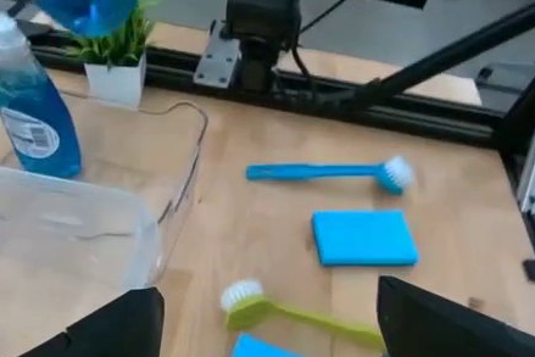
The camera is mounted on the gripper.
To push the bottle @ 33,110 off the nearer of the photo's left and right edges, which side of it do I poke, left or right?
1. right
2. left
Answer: 1
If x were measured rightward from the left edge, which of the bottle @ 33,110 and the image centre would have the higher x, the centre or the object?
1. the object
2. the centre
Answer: 2
